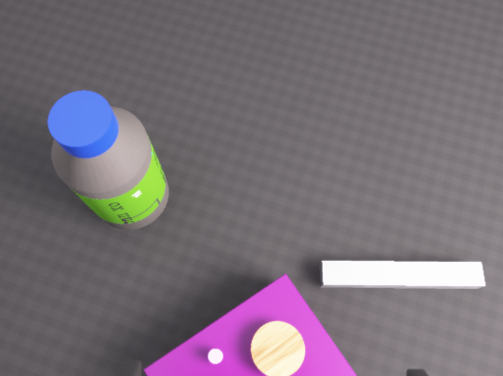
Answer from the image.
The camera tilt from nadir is 20°.
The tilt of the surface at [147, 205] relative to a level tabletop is 90°.
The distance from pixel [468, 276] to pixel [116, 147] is 9 inches.
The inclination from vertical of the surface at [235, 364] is 90°.
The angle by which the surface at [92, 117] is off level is 0°.
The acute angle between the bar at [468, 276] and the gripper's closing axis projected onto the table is 1°.
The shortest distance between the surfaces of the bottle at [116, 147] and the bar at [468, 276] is 4 inches.
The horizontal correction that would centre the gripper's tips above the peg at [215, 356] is 1 inch.
